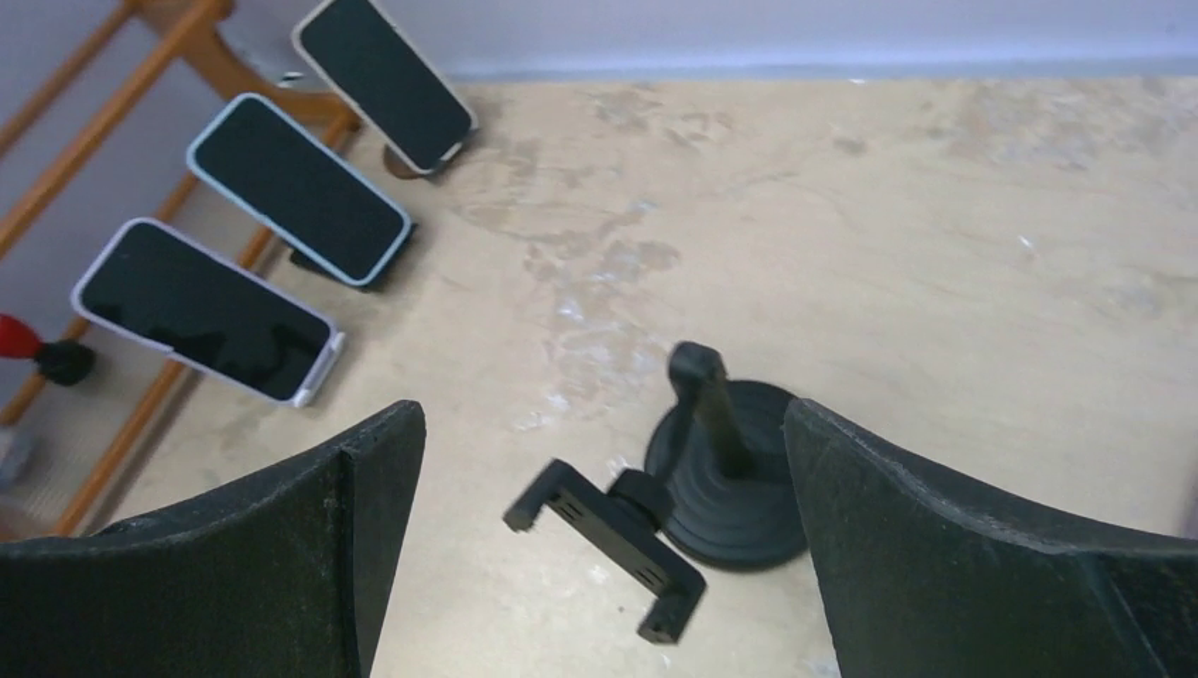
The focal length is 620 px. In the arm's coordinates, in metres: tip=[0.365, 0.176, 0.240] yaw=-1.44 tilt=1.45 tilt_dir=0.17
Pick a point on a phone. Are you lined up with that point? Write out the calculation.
Phone: pixel (160, 290)
Going straight down, the gripper lands at: (737, 583)
Gap right in the picture ~ -0.343 m
Gap up in the picture ~ 0.178 m
Picture right, in the arm's axes = (cos(yaw), sin(yaw)) = (cos(-1.44), sin(-1.44)) = (0.130, -0.991)
Picture up, in the arm's axes = (-sin(yaw), cos(yaw)) = (0.991, 0.130)
Move = gap right * picture right + gap up * picture up = -0.343 * (0.130, -0.991) + 0.178 * (0.991, 0.130) = (0.132, 0.363) m
Target = tip + move = (0.365, 0.176) + (0.132, 0.363) = (0.497, 0.539) m
Distance to move = sqrt(0.132**2 + 0.363**2) = 0.386 m
Lined up (within 0.02 m)? 0.386 >= 0.02, so no
